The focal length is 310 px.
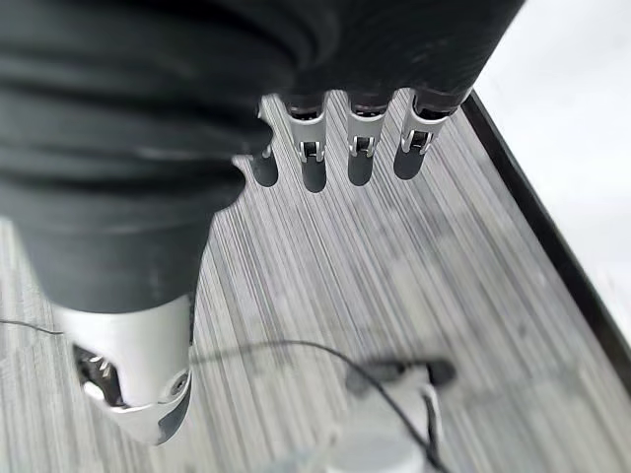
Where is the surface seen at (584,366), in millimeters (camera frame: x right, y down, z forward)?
(429, 172, 468)

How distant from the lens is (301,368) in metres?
0.595

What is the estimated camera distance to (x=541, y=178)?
526 millimetres

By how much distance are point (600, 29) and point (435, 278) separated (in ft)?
1.655

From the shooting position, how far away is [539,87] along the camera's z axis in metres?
0.542

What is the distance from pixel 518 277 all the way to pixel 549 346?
11.4 cm

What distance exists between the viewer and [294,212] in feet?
2.202

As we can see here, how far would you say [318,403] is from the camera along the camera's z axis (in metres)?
0.573

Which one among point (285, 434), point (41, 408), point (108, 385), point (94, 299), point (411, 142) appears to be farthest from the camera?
point (41, 408)

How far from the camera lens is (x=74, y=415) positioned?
28.43 inches

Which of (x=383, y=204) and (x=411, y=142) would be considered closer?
(x=411, y=142)

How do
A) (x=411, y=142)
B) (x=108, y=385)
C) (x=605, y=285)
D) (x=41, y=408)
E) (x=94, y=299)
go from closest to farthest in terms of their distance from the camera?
(x=94, y=299) → (x=108, y=385) → (x=411, y=142) → (x=605, y=285) → (x=41, y=408)

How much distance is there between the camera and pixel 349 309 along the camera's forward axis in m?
0.593

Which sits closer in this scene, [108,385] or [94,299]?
[94,299]

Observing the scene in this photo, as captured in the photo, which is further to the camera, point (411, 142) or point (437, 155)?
point (437, 155)

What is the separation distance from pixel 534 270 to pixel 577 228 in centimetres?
8.8

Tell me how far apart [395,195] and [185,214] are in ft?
2.005

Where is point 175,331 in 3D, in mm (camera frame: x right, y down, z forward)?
(-28, 18, 70)

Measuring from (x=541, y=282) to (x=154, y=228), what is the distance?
2.057 feet

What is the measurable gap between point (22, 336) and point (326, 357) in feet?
2.645

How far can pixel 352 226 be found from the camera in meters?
0.628

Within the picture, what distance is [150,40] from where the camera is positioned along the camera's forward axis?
0.126 ft

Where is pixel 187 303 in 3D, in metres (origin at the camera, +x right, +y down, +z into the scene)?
(-0.025, 0.011, 0.070)
